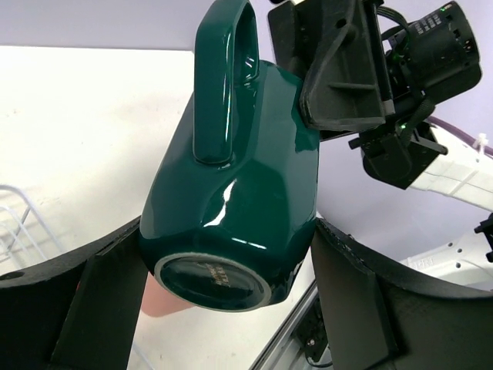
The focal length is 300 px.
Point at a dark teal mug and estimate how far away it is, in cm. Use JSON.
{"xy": [228, 220], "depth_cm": 10.1}
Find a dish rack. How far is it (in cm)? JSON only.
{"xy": [28, 242], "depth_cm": 39.6}
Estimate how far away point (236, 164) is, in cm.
11.1
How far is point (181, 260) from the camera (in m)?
0.11
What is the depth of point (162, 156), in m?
0.61
